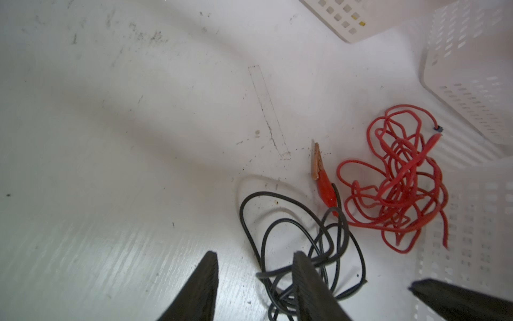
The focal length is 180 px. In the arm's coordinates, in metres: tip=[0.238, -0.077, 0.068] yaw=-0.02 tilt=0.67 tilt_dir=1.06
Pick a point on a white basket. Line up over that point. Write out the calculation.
White basket: at (467, 49)
Spot straight below the gripper: (228, 233)
Offset right in the image ≈ 0.243 m
Offset up in the image ≈ 0.172 m
Image right, in the arm's axes = (cos(yaw), sin(yaw)) = (cos(-0.02), sin(-0.02)) = (1.000, -0.020)
Image up, in the arm's axes = (-sin(yaw), cos(yaw)) = (0.020, 1.000)
Move = offset right × image right + offset up × image up = 0.243 × (1.000, -0.020) + 0.172 × (0.020, 1.000) = (0.246, 0.167) m
New position = tip + move = (0.238, -0.077) + (0.246, 0.167) = (0.484, 0.090) m
Distance to move = √(0.246² + 0.167²) = 0.297 m
Lined up to begin with (within 0.02 m)? 0.297 ≥ 0.02, so no
